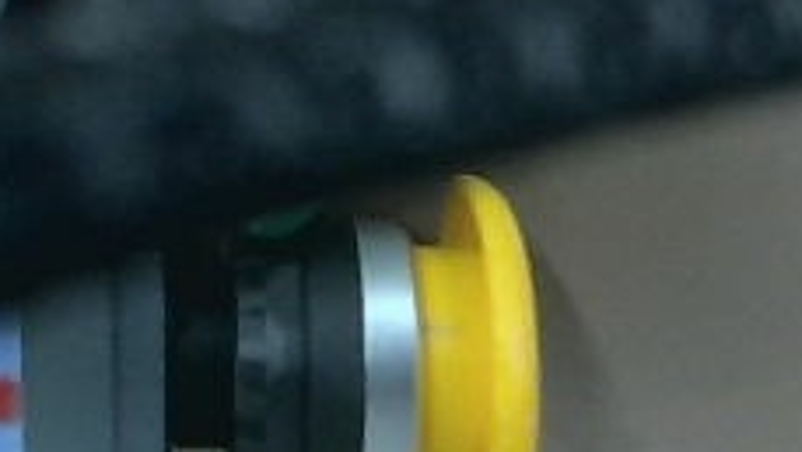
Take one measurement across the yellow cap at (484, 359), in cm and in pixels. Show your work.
Actual size ≈ 1.2 cm
Endpoints: (423, 361), (539, 359)
Size in pixels = √((539 − 423)² + (361 − 359)²) = 116 px
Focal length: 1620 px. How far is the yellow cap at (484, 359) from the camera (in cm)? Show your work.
Depth = focal length × actual size ÷ size in pixels = 1620 × 1.2 ÷ 116 = 16.8 cm
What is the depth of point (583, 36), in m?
0.193
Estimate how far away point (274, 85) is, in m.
0.180
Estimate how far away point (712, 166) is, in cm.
20.1
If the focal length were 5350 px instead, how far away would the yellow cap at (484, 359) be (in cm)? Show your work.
Depth = focal length × actual size ÷ size in pixels = 5350 × 1.2 ÷ 116 = 55.3 cm
